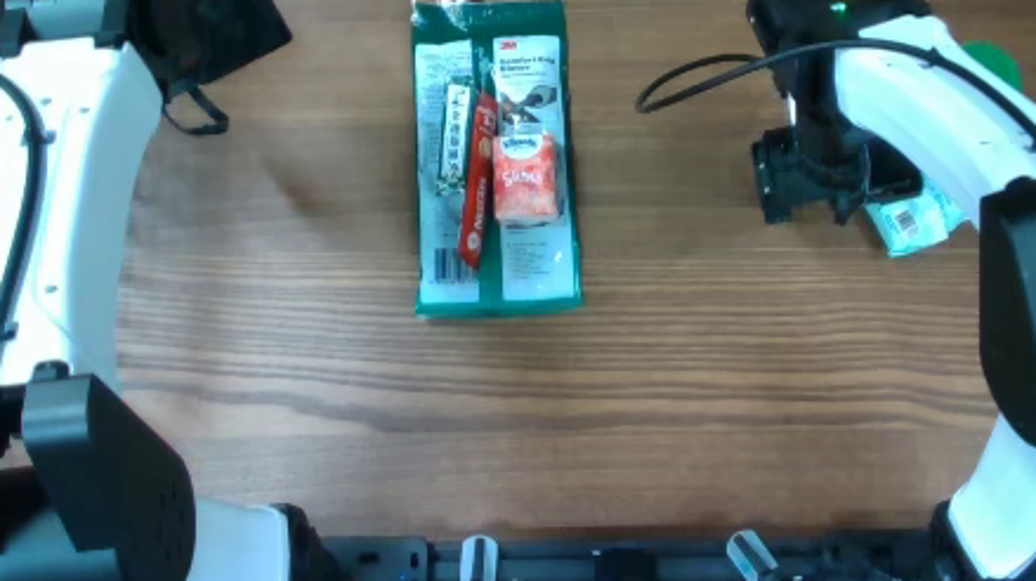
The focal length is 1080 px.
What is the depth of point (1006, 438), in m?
0.583
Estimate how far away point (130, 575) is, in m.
0.443
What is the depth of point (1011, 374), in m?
0.508
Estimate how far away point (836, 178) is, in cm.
78.9
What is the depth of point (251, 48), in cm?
72.1
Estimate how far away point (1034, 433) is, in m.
0.503
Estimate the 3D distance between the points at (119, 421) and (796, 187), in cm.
53.0
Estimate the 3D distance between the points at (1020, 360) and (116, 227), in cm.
42.1
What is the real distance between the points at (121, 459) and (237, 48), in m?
0.356
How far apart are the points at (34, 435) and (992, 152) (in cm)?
43.3
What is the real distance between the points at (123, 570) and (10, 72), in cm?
23.5
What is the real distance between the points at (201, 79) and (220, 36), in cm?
3.1
